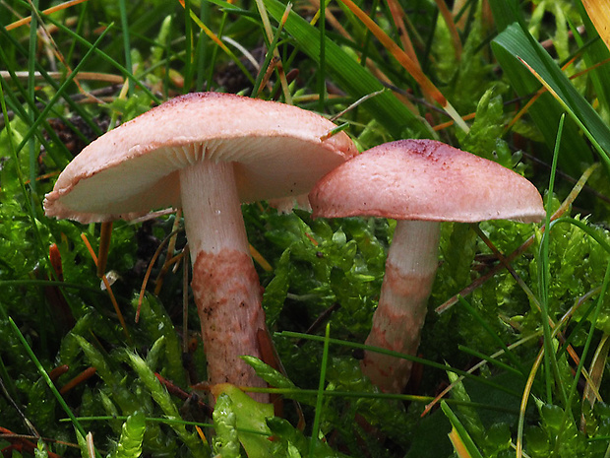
**what length is the straw-colored stem at (221, 274)
Use cm. Just the number.**
3.4

**What gripper opening do I need for the straw-colored stem at (221, 274)? Use cm. Just the number.**
0.9

